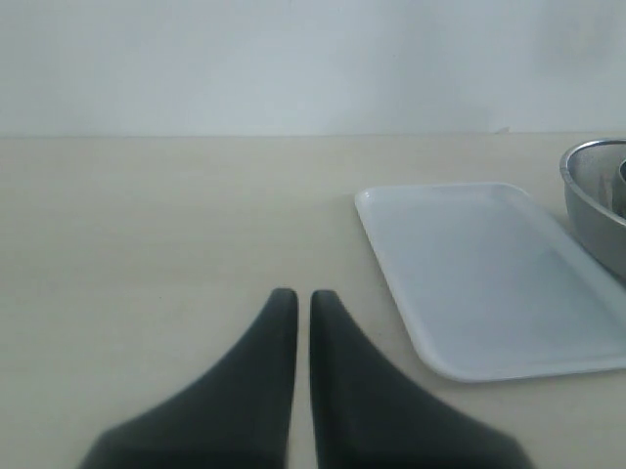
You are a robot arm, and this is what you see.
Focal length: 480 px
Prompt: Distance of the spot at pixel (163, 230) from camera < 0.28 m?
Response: no

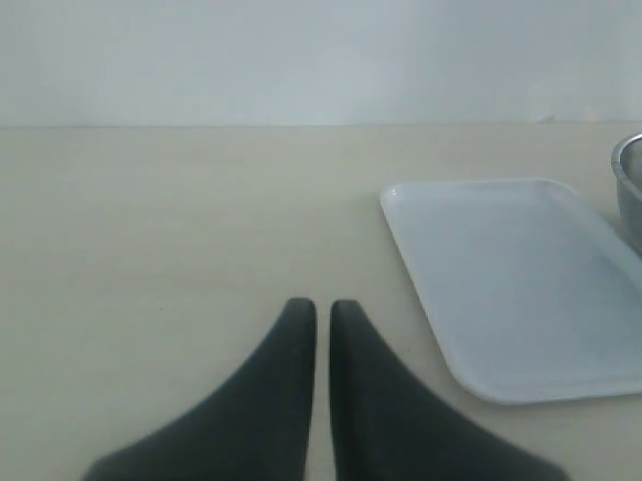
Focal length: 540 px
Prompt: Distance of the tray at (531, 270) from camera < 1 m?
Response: yes

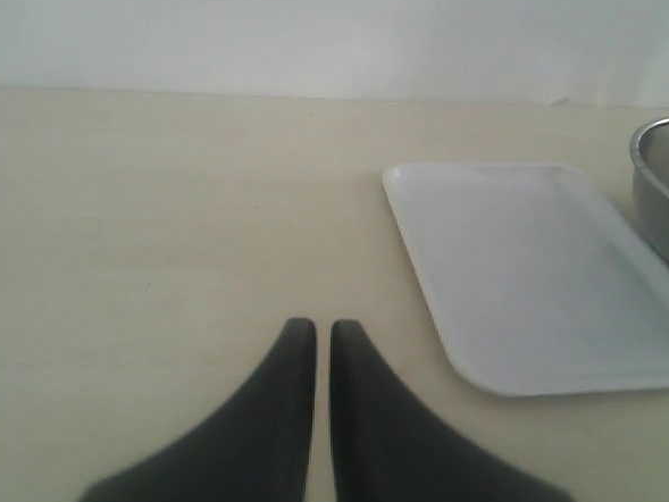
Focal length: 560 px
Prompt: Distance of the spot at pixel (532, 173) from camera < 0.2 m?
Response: no

